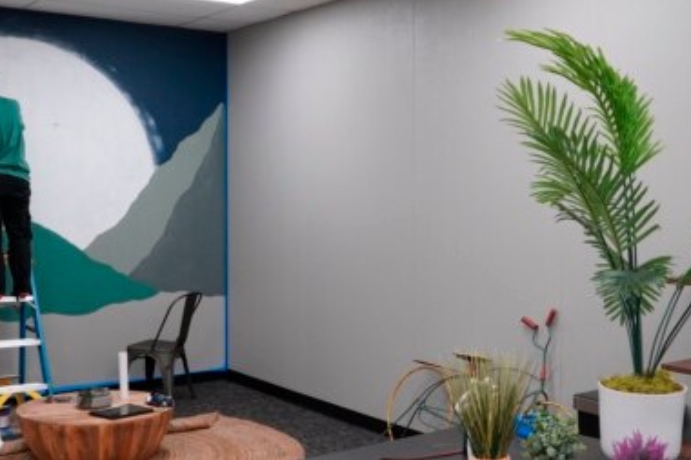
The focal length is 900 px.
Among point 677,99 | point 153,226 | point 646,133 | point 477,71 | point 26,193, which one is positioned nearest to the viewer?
point 646,133

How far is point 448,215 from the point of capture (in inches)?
203

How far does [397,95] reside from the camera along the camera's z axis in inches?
218

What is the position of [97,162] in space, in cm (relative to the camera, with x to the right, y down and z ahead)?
(-185, -50, 679)

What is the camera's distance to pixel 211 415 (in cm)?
590

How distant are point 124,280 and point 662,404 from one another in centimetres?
514

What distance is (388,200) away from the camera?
5.63 metres

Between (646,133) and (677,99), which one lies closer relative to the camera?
(646,133)

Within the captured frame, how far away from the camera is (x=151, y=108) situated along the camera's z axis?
7.01 m

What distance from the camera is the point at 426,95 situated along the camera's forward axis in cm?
532

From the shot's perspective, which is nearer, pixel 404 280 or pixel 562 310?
pixel 562 310

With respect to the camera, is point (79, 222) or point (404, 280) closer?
point (404, 280)

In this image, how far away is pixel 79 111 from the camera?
264 inches

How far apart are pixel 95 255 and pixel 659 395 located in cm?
513

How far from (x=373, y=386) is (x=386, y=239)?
37.6 inches

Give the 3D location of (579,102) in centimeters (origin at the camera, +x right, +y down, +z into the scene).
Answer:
(115, -62, 438)

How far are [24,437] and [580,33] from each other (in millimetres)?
3622

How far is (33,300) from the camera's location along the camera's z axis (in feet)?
19.7

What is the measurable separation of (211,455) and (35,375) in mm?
2009

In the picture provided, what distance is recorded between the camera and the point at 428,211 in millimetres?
5313

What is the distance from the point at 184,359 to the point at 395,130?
100 inches

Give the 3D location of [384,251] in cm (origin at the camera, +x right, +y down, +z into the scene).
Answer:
(25, 14, 567)

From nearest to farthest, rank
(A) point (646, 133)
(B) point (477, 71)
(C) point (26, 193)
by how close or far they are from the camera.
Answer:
1. (A) point (646, 133)
2. (B) point (477, 71)
3. (C) point (26, 193)
